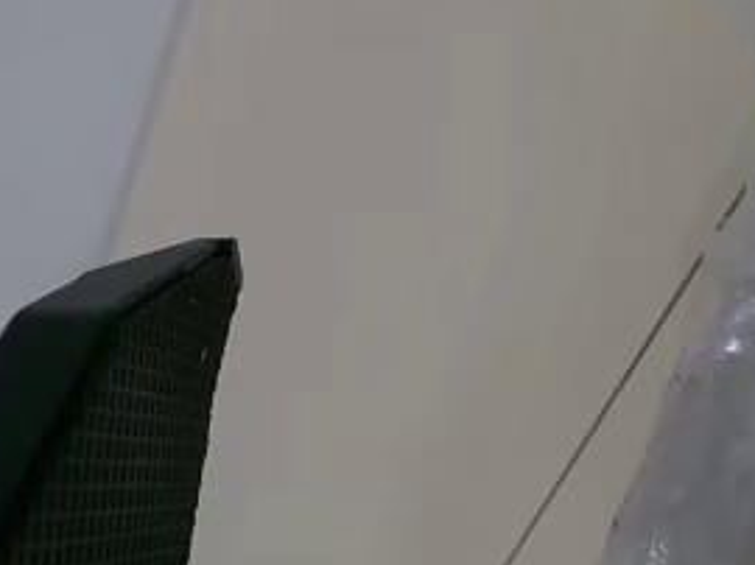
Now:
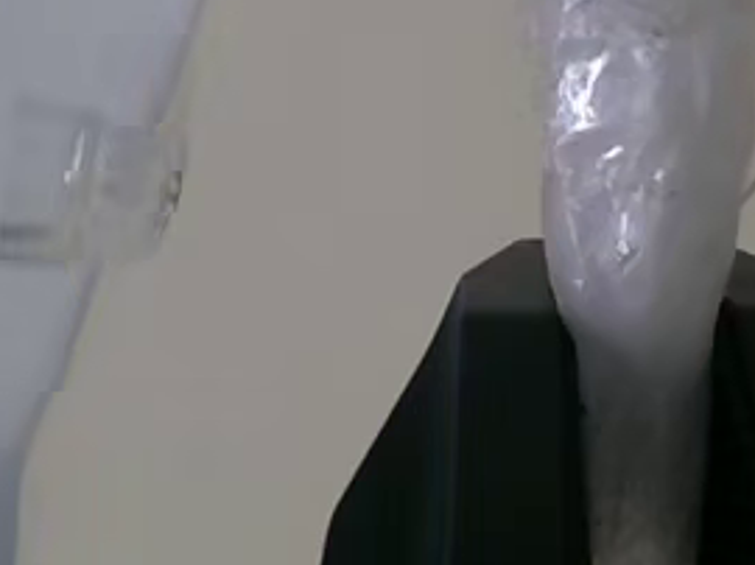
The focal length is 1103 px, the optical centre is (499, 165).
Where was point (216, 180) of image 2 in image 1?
hidden
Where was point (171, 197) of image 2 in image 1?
hidden
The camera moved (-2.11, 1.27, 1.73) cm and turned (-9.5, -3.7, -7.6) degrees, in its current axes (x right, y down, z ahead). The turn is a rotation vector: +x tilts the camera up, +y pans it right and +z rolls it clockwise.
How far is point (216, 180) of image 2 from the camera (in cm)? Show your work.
Same point in image 1: hidden, so can't triangulate
Depth by eye ≈ 47.0 cm
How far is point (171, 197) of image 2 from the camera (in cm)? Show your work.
Same point in image 1: hidden, so can't triangulate
Depth by eye ≈ 51.2 cm
